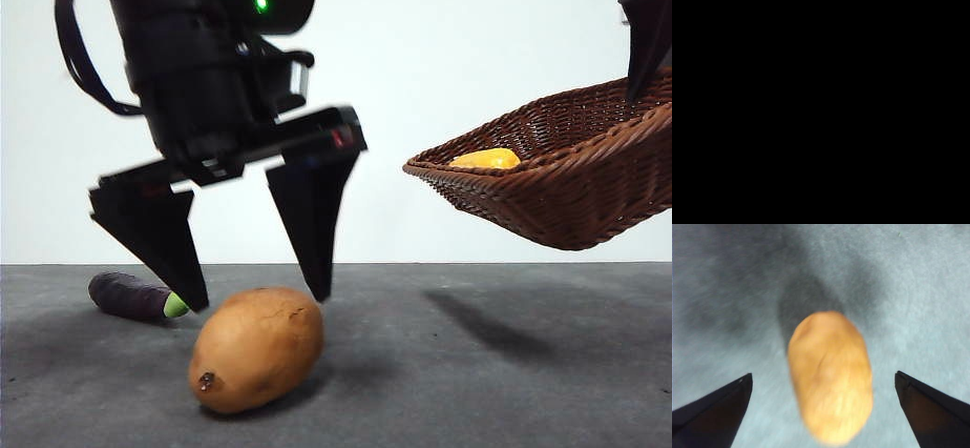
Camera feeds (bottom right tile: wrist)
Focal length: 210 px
[request] Compute the lateral displacement of the potato at pixel (x=830, y=364) from the center of the fingertips.
[reply] 0.004 meters to the right
[request] How far away does the potato at pixel (x=830, y=364) sit from the point where this was shot?
[reply] about 0.127 meters
[request] What vertical jog, in the gripper's frame, puts the fingertips in line with the potato at pixel (x=830, y=364)?
[reply] 0.011 meters up
